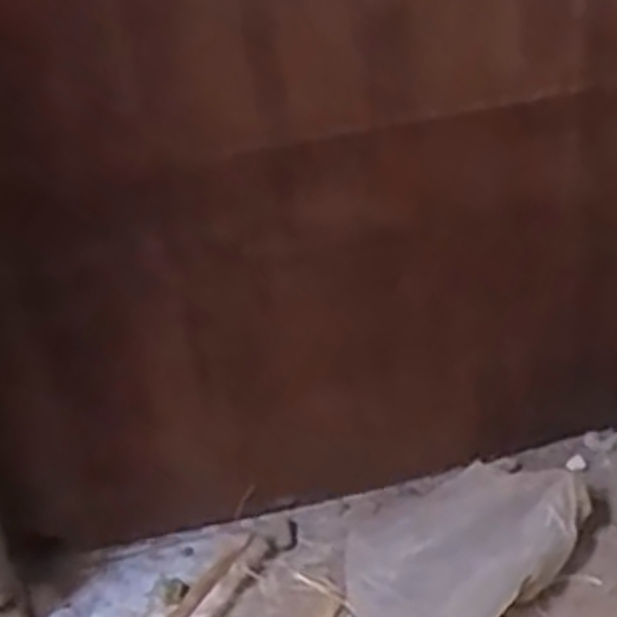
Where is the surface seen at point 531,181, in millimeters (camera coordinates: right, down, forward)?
(257, -145, 1295)

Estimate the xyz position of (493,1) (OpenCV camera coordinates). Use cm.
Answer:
(18.8, -31.0, 115.3)

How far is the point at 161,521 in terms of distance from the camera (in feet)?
4.670

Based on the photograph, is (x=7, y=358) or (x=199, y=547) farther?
(x=199, y=547)

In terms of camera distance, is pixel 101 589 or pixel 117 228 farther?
pixel 101 589

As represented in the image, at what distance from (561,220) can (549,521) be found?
358 mm

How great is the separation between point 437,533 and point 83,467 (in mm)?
430

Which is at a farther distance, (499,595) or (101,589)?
(101,589)

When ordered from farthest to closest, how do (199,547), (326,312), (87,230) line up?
(199,547)
(326,312)
(87,230)

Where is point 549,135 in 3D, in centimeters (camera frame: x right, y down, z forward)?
(27.1, -19.3, 126.7)

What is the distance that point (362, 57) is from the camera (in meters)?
1.171

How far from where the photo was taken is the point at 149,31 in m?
1.098

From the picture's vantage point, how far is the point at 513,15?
1168 mm

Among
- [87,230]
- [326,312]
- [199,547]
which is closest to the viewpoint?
[87,230]

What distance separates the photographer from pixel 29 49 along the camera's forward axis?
3.495 ft

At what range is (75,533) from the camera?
1.413m

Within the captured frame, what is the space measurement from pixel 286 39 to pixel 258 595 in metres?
0.656

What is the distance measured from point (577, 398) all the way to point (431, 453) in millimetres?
209

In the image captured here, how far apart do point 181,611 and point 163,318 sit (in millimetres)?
338

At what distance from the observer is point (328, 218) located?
125.9 cm

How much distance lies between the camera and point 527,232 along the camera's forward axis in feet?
4.370

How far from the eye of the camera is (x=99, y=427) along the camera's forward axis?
4.365ft

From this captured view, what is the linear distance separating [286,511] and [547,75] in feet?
2.090
